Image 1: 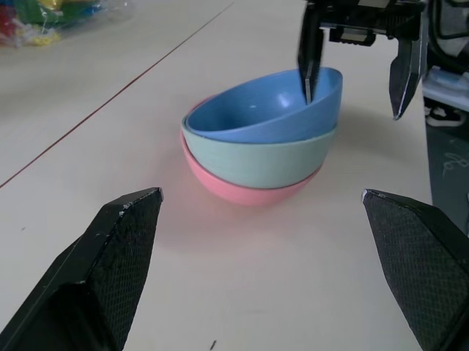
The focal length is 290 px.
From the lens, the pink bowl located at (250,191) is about 8.0 inches away.
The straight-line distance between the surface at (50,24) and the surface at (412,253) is 19.1 inches.
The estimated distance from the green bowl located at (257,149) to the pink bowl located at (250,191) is 1.4 inches.
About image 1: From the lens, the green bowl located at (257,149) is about 7.1 inches away.
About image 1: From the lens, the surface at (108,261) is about 2.5 inches away.
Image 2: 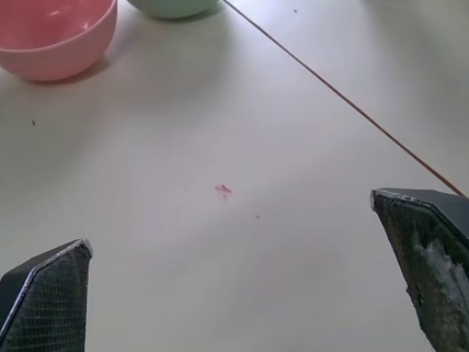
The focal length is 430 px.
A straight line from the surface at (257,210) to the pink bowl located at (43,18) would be 11.5 inches long.
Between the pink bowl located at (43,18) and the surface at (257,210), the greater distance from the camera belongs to the pink bowl located at (43,18).
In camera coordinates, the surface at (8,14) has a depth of 15.2 inches.
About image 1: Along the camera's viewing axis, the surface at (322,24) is 8.3 inches out.
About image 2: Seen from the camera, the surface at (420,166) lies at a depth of 12.4 inches.
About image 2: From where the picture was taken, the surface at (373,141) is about 13.0 inches away.
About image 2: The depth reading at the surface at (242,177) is 12.2 inches.
